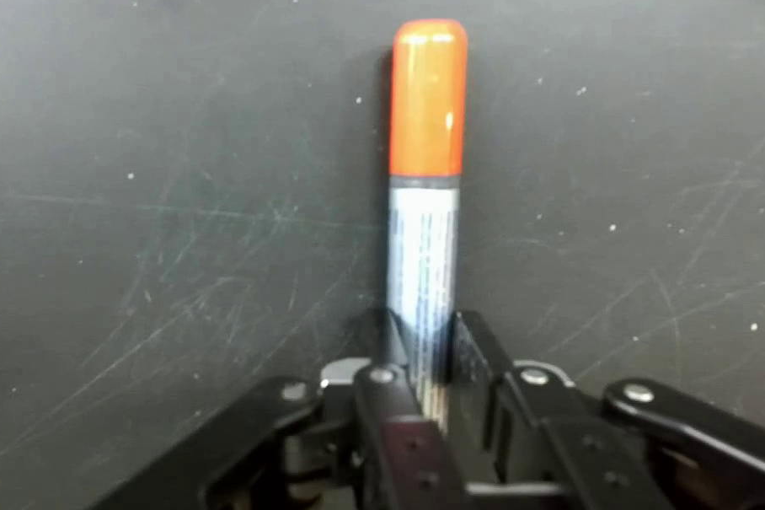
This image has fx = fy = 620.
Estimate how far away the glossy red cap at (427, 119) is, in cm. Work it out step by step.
Physical span: about 3.7 cm
Edges: (425, 175), (431, 19)
Apparent span = sqrt((431 - 425)^2 + (175 - 19)^2) = 156 px
Distance from the camera = focal length * physical span / apparent span = 620 * 3.7 / 156 = 14.7 cm
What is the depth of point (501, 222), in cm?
17.8
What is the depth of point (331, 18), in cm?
16.3
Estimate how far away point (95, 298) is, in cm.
17.8
